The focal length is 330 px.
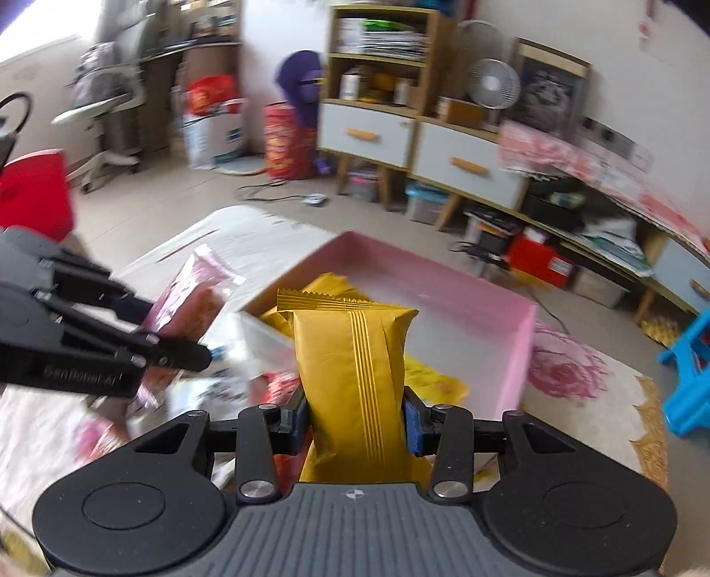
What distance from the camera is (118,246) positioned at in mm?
1001

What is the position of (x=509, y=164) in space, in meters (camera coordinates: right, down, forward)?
(0.477, -0.469, 0.876)

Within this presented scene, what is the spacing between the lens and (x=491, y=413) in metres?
0.28

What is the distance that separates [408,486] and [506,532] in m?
0.02

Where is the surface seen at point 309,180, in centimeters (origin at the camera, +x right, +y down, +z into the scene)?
(-21.6, -60.9, 141.0)

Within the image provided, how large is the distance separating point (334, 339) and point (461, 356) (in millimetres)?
234

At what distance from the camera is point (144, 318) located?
6.98 inches

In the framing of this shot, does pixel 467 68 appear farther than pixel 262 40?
No

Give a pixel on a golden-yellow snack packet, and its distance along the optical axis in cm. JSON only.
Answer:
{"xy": [353, 369], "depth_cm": 12.3}

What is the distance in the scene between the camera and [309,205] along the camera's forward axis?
4.044 feet

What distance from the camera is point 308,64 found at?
3.462 feet

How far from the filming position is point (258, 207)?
120.5cm

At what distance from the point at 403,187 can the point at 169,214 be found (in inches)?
38.17

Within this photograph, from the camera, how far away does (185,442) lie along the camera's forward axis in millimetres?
69

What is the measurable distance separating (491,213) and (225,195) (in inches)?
42.42

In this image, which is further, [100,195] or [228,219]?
[100,195]

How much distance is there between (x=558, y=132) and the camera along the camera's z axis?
915 mm

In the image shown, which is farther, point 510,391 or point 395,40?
point 395,40
